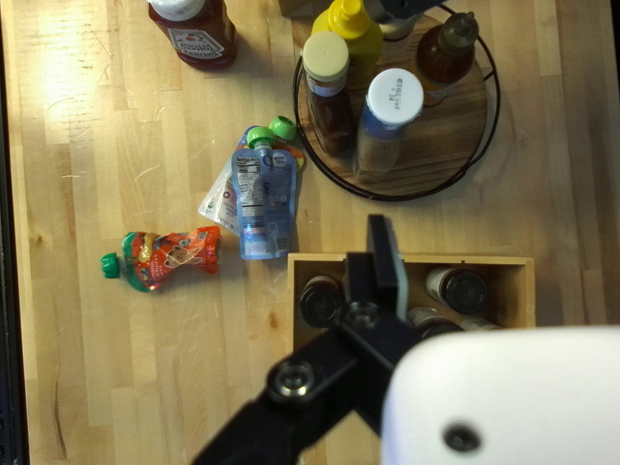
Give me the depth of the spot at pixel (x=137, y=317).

56.4 cm.

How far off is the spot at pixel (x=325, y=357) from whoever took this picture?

11.0 cm.

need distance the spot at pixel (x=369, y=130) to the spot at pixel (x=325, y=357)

29.4 cm.

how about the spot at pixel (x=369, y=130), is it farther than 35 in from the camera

Nope.

